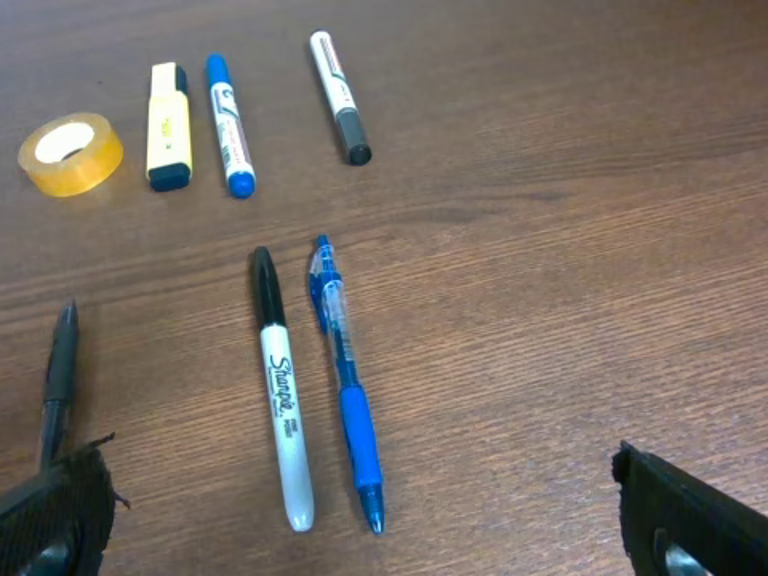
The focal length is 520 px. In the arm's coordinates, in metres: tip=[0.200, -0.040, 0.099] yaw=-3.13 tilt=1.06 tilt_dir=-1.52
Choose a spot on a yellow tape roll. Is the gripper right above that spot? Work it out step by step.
Yellow tape roll: pixel (72, 151)
Going straight down, the gripper lands at: (389, 565)
Gap right in the picture ≈ -0.185 m
Gap up in the picture ≈ 0.217 m
Picture right, in the arm's axes = (cos(yaw), sin(yaw)) = (cos(-3.13), sin(-3.13)) = (-1.000, -0.012)
Picture up, in the arm's axes = (-sin(yaw), cos(yaw)) = (0.012, -1.000)
Move = gap right × picture right + gap up × picture up = -0.185 × (-1.000, -0.012) + 0.217 × (0.012, -1.000) = (0.188, -0.215) m
Goal = tip + move = (0.200, -0.040) + (0.188, -0.215) = (0.388, -0.255) m
Distance to move = √(0.188² + (-0.215)²) = 0.286 m
Lined up (within 0.02 m)? 0.286 ≥ 0.02, so no
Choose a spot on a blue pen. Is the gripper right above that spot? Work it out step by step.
Blue pen: pixel (325, 279)
Going straight down, the gripper lands at: (389, 565)
Gap right in the picture ≈ -0.029 m
Gap up in the picture ≈ 0.122 m
Picture right, in the arm's axes = (cos(yaw), sin(yaw)) = (cos(-3.13), sin(-3.13)) = (-1.000, -0.012)
Picture up, in the arm's axes = (-sin(yaw), cos(yaw)) = (0.012, -1.000)
Move = gap right × picture right + gap up × picture up = -0.029 × (-1.000, -0.012) + 0.122 × (0.012, -1.000) = (0.030, -0.122) m
Goal = tip + move = (0.200, -0.040) + (0.030, -0.122) = (0.230, -0.162) m
Distance to move = √(0.030² + (-0.122)²) = 0.126 m
Lined up (within 0.02 m)? 0.126 ≥ 0.02, so no
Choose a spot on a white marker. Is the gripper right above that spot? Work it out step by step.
White marker: pixel (293, 458)
Going straight down, the gripper lands at: (389, 565)
Gap right in the picture ≈ -0.037 m
Gap up in the picture ≈ 0.035 m
Picture right, in the arm's axes = (cos(yaw), sin(yaw)) = (cos(-3.13), sin(-3.13)) = (-1.000, -0.012)
Picture up, in the arm's axes = (-sin(yaw), cos(yaw)) = (0.012, -1.000)
Move = gap right × picture right + gap up × picture up = -0.037 × (-1.000, -0.012) + 0.035 × (0.012, -1.000) = (0.037, -0.035) m
Goal = tip + move = (0.200, -0.040) + (0.037, -0.035) = (0.237, -0.075) m
Distance to move = √(0.037² + (-0.035)²) = 0.051 m
Lined up (within 0.02 m)? 0.051 ≥ 0.02, so no
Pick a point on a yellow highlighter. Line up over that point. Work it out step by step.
Yellow highlighter: pixel (168, 146)
Going straight down, the gripper lands at: (389, 565)
Gap right in the picture ≈ -0.127 m
Gap up in the picture ≈ 0.220 m
Picture right, in the arm's axes = (cos(yaw), sin(yaw)) = (cos(-3.13), sin(-3.13)) = (-1.000, -0.012)
Picture up, in the arm's axes = (-sin(yaw), cos(yaw)) = (0.012, -1.000)
Move = gap right × picture right + gap up × picture up = -0.127 × (-1.000, -0.012) + 0.220 × (0.012, -1.000) = (0.130, -0.218) m
Goal = tip + move = (0.200, -0.040) + (0.130, -0.218) = (0.330, -0.258) m
Distance to move = √(0.130² + (-0.218)²) = 0.254 m
Lined up to begin with (within 0.02 m)? 0.254 ≥ 0.02, so no
